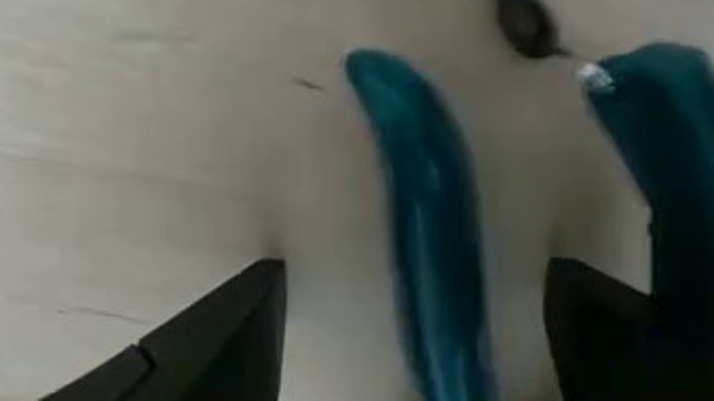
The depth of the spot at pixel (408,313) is 4in.
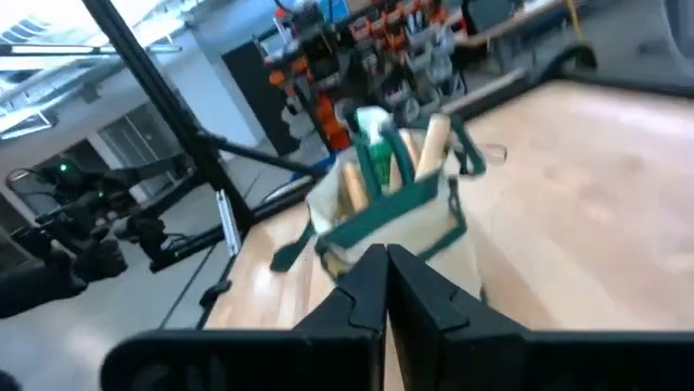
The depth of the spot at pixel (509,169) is 20in.
